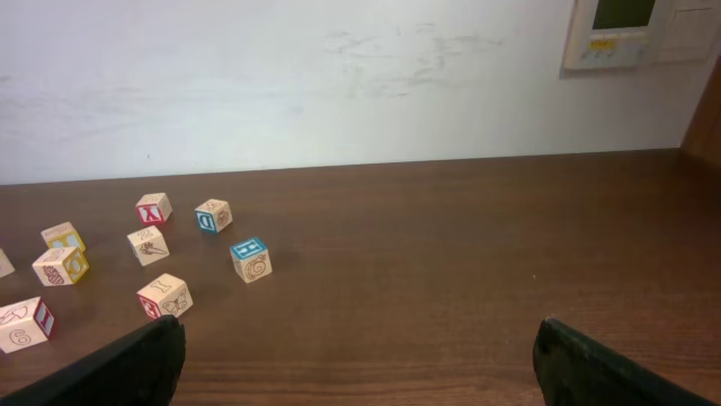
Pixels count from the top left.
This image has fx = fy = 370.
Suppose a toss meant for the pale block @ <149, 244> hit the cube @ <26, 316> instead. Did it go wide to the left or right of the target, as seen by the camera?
left

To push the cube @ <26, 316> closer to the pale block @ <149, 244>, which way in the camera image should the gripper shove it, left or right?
right

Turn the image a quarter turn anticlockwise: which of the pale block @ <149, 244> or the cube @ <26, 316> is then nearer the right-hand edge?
the cube

